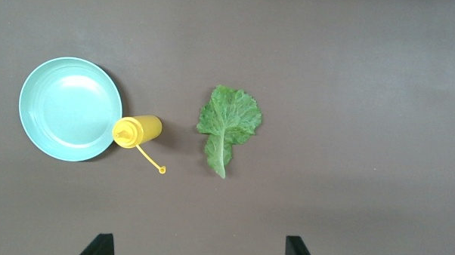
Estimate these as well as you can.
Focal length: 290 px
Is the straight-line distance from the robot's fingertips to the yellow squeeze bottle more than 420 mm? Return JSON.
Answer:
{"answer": false}
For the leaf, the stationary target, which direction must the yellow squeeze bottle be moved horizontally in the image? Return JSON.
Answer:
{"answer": "right"}
